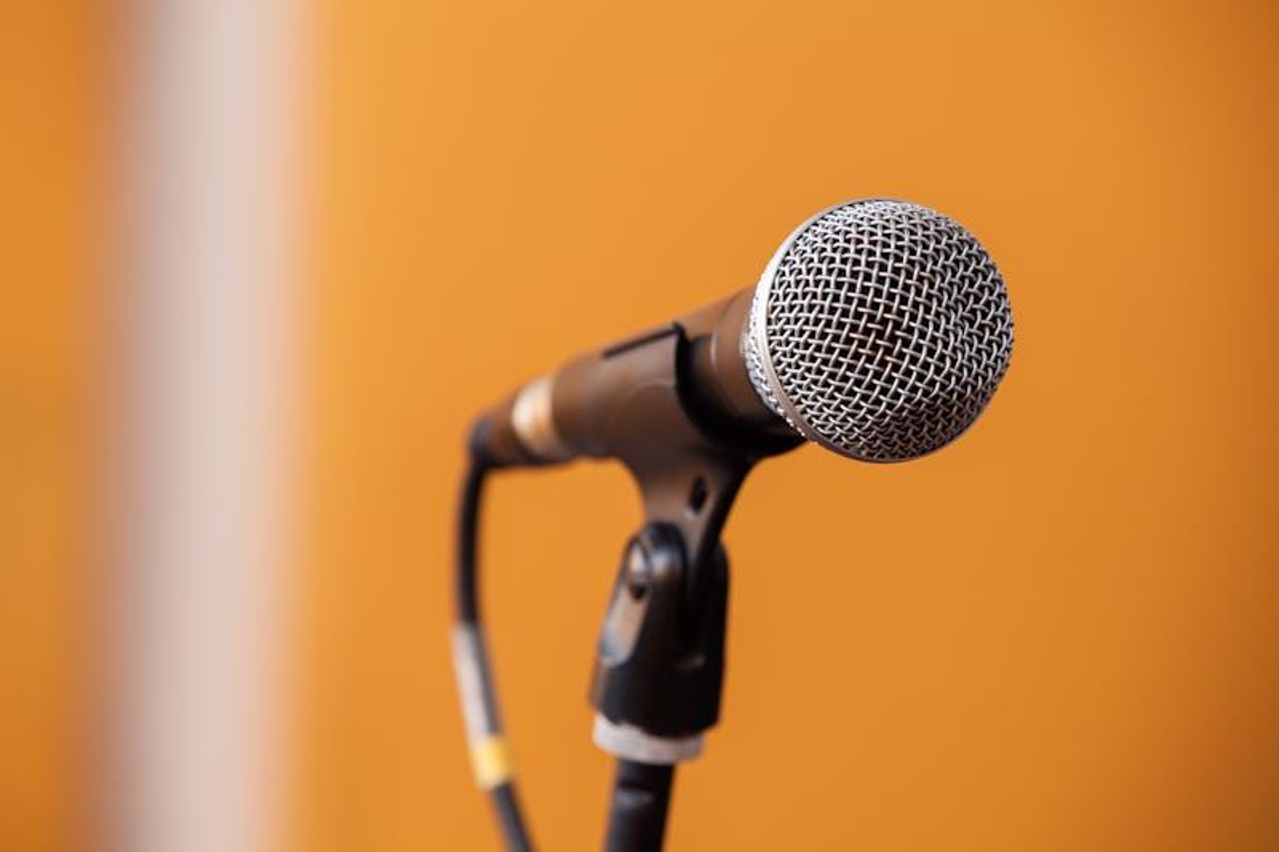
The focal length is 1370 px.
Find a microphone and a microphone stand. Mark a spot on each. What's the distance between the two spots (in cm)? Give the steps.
Microphone: pixel (792, 357), depth ≈ 27.0 cm
Microphone stand: pixel (657, 680), depth ≈ 32.4 cm
Difference in the image plane ≈ 7.8 cm
Depth difference = 32.4 − 27.0 = 5.4 cm
Straight-line distance = √(difference in the image plane² + depth difference²) = √(7.8² + 5.4²) = 9.5 cm
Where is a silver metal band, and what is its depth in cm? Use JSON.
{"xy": [643, 744], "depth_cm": 32.4}
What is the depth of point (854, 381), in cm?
26.5
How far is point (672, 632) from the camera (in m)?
0.324
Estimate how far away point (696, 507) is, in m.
0.325
